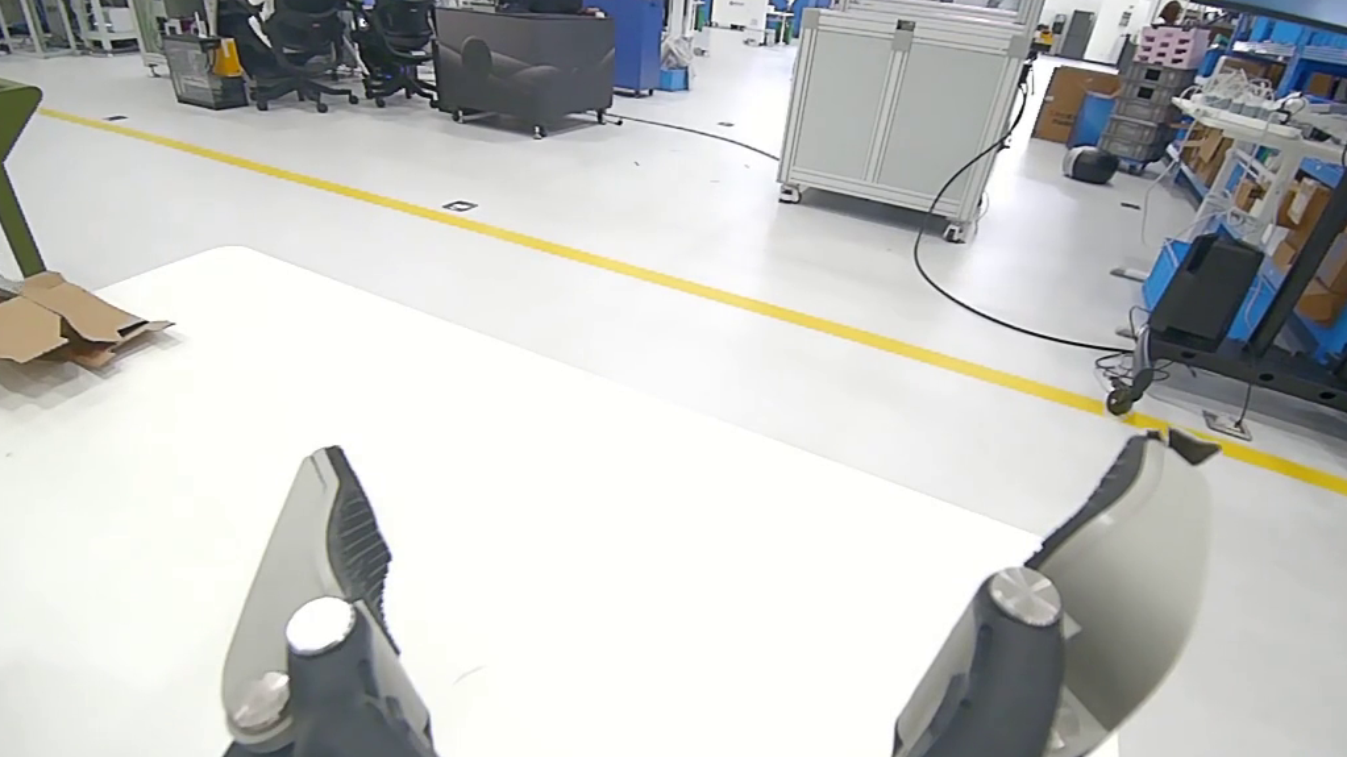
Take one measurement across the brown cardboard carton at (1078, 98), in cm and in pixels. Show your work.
True span ~ 58.9 cm
Opposite edges: (1064, 142), (1088, 68)
Span in the image = sqrt((1088 - 1064)**2 + (142 - 68)**2) = 78 px
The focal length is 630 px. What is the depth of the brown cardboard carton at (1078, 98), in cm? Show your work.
Distance = focal length * true span / span in the image = 630 * 58.9 / 78 = 475.7 cm
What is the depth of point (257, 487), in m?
0.46
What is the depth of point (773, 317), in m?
2.13
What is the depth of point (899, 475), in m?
1.52
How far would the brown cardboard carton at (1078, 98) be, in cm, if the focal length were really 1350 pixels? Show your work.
Distance = focal length * true span / span in the image = 1350 * 58.9 / 78 = 1019.4 cm
